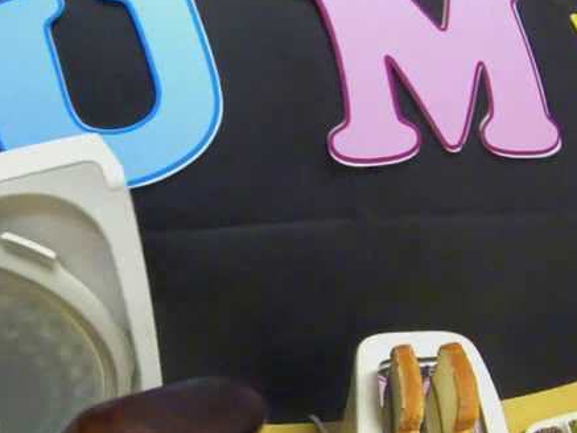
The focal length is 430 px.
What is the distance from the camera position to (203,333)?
49.3 centimetres

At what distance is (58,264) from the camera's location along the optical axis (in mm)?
149

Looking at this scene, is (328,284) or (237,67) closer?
(237,67)

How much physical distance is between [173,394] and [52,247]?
0.11 meters

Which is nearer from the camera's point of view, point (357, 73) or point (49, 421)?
point (49, 421)

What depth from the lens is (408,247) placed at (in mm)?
515

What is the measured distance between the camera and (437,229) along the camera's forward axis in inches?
20.34

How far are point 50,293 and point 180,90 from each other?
32.8 centimetres

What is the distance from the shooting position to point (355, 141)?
1.559ft

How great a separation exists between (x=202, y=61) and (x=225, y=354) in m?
0.39

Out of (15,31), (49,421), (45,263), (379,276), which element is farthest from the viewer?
(379,276)

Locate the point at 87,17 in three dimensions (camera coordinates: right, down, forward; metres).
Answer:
(-0.186, -0.256, 0.385)

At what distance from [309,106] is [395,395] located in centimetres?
32.7

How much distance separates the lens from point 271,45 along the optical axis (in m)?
0.43

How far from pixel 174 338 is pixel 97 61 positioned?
379 millimetres

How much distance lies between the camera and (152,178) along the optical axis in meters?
0.43

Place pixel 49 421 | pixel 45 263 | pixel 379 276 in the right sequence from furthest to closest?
pixel 379 276 > pixel 49 421 > pixel 45 263

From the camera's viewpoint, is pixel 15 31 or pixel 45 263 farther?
pixel 15 31

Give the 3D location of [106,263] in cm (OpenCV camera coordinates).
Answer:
(-7.2, 2.1, 15.6)

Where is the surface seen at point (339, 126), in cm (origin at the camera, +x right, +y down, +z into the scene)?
(6.5, -11.2, 46.9)

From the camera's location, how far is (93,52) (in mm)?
395

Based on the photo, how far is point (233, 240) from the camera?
47.3 centimetres

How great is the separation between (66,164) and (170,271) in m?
0.35
